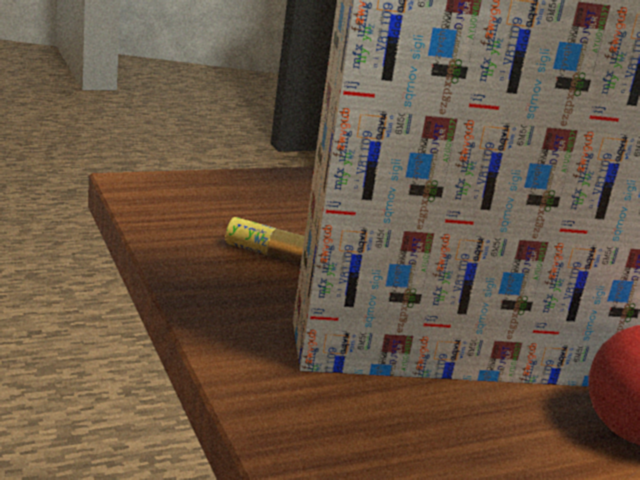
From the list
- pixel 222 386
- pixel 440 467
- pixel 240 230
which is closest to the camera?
pixel 440 467

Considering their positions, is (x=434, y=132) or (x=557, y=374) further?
(x=557, y=374)

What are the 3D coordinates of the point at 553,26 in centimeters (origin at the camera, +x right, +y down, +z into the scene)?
(10.6, -9.7, 42.5)

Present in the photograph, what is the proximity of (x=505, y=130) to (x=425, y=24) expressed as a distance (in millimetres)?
66

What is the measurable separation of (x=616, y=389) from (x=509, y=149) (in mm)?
127

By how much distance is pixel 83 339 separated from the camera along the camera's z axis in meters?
2.03

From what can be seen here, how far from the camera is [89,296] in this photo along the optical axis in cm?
219.4

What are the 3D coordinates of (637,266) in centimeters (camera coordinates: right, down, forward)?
(16.4, 1.4, 48.6)

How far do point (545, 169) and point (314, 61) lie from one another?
2.74 meters

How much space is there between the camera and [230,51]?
13.382 ft

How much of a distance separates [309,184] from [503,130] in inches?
11.91

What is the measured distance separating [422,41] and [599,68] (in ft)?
0.28

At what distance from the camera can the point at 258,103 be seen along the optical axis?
12.140ft

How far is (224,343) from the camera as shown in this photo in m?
0.51

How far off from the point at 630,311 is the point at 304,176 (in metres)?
0.32

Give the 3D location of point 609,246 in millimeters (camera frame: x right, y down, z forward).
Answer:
(148, 3, 479)

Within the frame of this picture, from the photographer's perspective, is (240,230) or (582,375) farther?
(240,230)

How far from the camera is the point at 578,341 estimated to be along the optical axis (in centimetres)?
50.3

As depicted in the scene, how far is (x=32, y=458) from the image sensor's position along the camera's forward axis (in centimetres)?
166.4

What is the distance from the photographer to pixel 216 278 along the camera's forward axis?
57.4cm

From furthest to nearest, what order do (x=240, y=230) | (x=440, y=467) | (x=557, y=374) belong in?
(x=240, y=230)
(x=557, y=374)
(x=440, y=467)

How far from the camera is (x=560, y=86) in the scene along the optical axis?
438 millimetres
